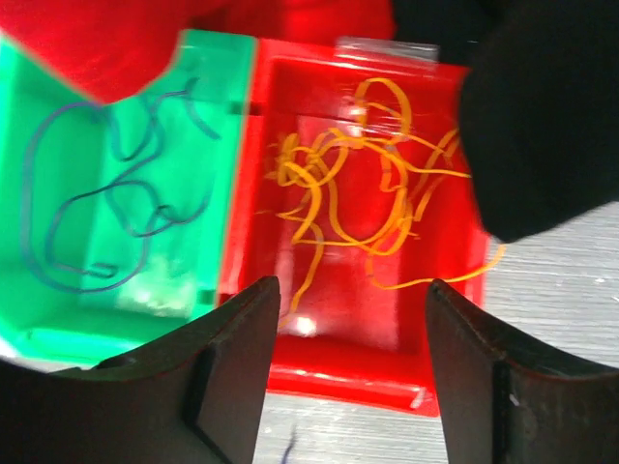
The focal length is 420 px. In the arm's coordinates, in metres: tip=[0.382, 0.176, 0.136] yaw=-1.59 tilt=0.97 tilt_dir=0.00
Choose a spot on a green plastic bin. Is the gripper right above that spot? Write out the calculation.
Green plastic bin: pixel (71, 324)
Spot straight below the gripper: (355, 283)
Gap right in the picture ≈ -0.160 m
Gap up in the picture ≈ -0.023 m
Picture right, in the arm's axes = (cos(yaw), sin(yaw)) = (cos(-1.59), sin(-1.59)) = (-0.019, -1.000)
Picture up, in the arm's axes = (-sin(yaw), cos(yaw)) = (1.000, -0.019)
Move = gap right · picture right + gap up · picture up = -0.160 · (-0.019, -1.000) + (-0.023) · (1.000, -0.019) = (-0.020, 0.160) m
New position = tip + move = (0.382, 0.176) + (-0.020, 0.160) = (0.362, 0.336) m
Distance to move = √((-0.020)² + 0.160²) = 0.161 m
Lined up (within 0.02 m)? 0.161 ≥ 0.02, so no
